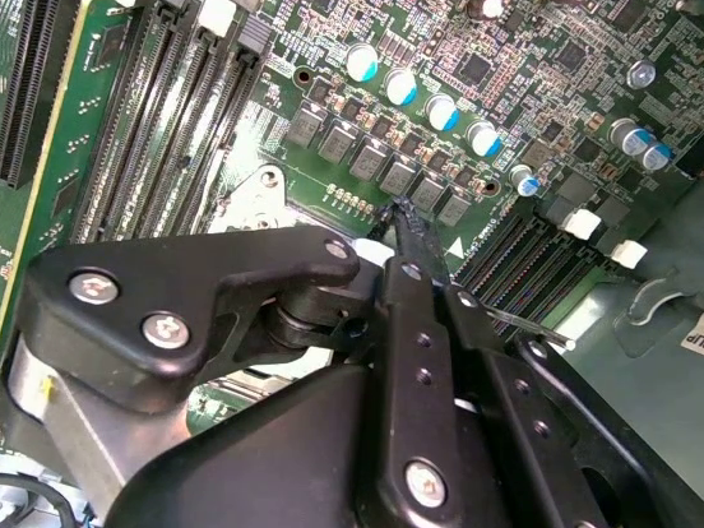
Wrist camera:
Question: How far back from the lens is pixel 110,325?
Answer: Around 0.070 m.

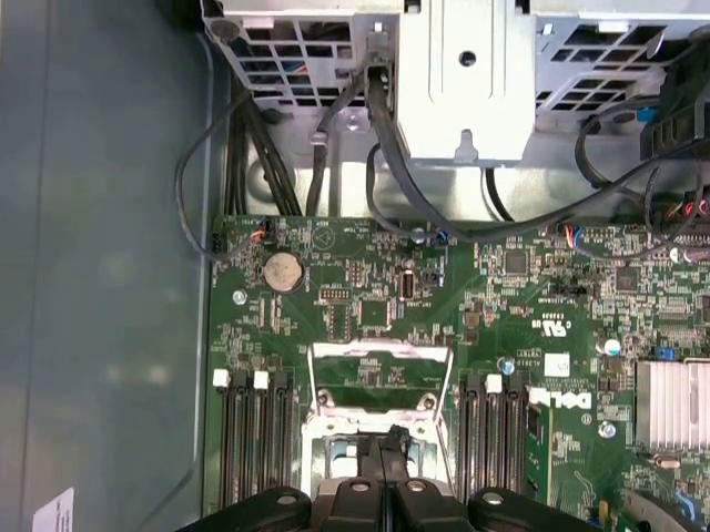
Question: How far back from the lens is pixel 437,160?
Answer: Around 0.156 m.

